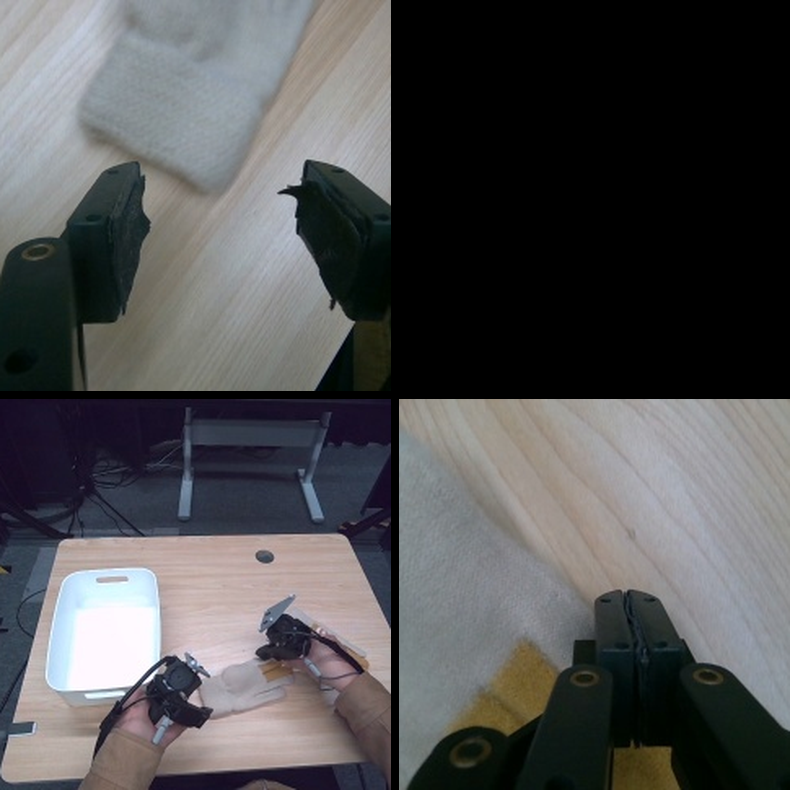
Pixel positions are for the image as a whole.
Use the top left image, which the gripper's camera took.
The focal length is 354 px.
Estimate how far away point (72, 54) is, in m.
0.172
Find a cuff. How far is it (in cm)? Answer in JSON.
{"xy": [179, 123], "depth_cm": 16.1}
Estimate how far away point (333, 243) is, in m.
0.090
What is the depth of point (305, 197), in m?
0.107
